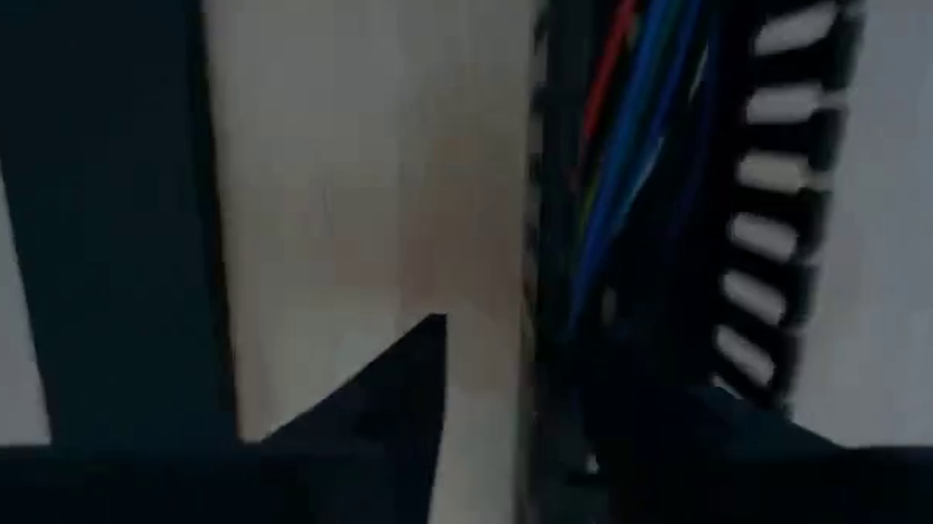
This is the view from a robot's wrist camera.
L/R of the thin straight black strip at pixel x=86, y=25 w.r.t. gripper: Left.
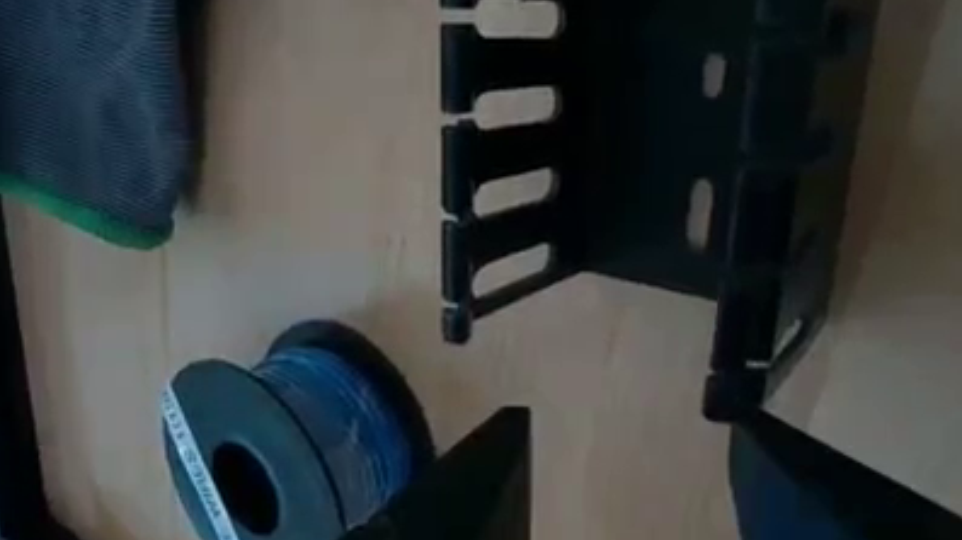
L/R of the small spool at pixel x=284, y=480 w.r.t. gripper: Left.
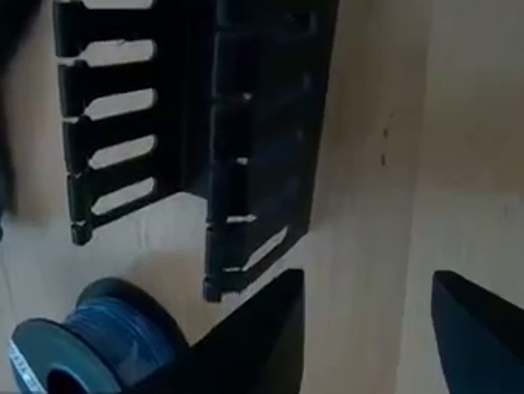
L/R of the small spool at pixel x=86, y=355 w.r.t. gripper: Left.
